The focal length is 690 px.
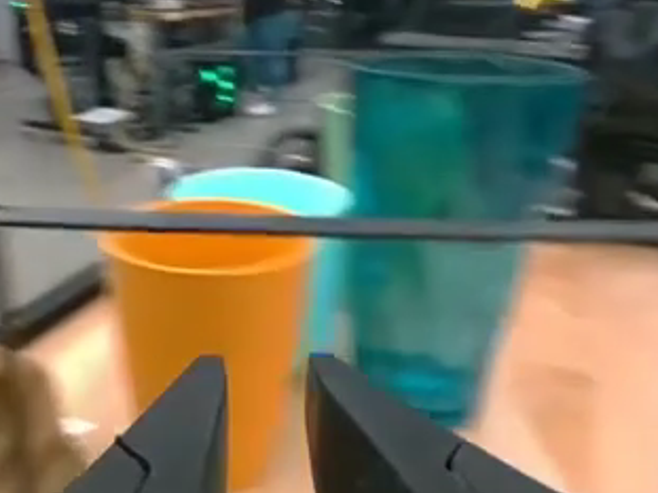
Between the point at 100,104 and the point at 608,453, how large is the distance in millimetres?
5084

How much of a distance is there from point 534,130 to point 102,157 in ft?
14.325

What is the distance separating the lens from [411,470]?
2.75 inches

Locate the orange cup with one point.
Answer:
[210, 341]

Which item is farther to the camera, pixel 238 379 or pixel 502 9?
pixel 502 9

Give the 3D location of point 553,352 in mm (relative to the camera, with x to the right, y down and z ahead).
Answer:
(151, 74, 504)

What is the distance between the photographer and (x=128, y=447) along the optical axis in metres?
0.069

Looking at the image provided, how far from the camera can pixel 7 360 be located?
0.242 meters

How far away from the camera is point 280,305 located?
0.242 meters

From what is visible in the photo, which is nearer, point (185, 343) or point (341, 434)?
point (341, 434)

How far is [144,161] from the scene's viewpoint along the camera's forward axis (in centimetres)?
433.7

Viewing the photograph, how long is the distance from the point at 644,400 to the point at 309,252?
0.296 meters

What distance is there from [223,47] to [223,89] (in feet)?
1.096

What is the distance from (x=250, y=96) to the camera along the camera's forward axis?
5.618 meters

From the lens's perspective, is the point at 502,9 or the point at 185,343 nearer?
the point at 185,343

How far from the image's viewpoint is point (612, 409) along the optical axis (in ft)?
1.443

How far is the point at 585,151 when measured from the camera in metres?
0.735

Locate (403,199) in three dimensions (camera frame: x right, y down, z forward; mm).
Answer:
(29, -19, 294)
